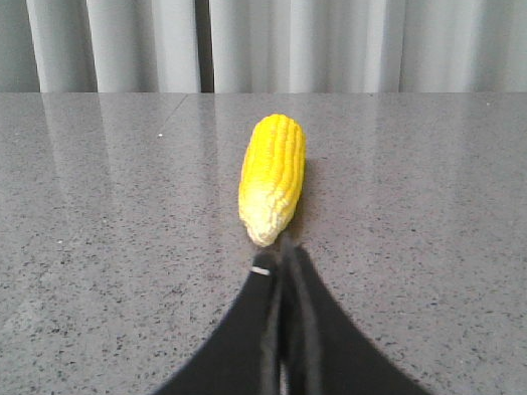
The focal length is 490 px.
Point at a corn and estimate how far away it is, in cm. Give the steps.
Position in the image: (273, 176)
Opposite edges: (240, 175), (303, 185)
Apparent span = sqrt((303 - 240)**2 + (185 - 175)**2) = 64 px
True span ~ 4.6 cm
Depth = focal length * true span / apparent span = 490 * 4.6 / 64 = 35.2 cm
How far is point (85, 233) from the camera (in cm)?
34.9
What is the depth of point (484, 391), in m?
0.217
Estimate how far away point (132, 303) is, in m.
0.276
